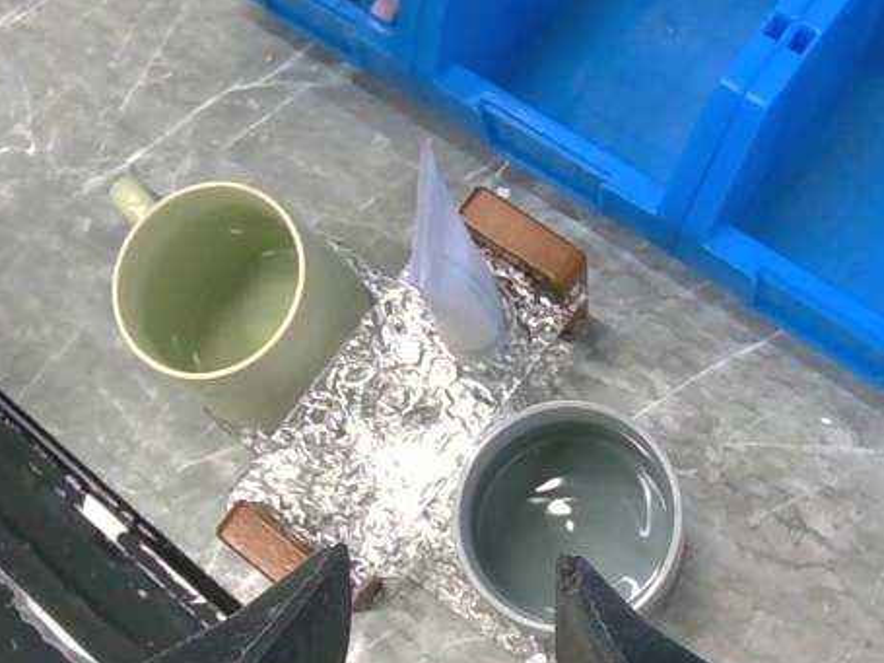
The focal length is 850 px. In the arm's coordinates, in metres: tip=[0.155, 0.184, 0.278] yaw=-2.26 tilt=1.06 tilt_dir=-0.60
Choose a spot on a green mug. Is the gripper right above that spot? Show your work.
Green mug: at (238, 294)
Where the gripper would land: (565, 599)
Error right in the picture ~ -0.169 m
Error up in the picture ~ 0.160 m
Picture right, in the arm's axes = (cos(yaw), sin(yaw)) = (cos(-2.26), sin(-2.26)) = (-0.636, -0.772)
Picture up, in the arm's axes = (-sin(yaw), cos(yaw)) = (0.772, -0.636)
Move = error right * picture right + error up * picture up = -0.169 * (-0.636, -0.772) + 0.160 * (0.772, -0.636) = (0.231, 0.029) m
Target = tip + move = (0.155, 0.184) + (0.231, 0.029) = (0.386, 0.213) m
Length of the move = sqrt(0.231**2 + 0.029**2) = 0.233 m
Lined up (within 0.02 m)? 0.233 >= 0.02, so no
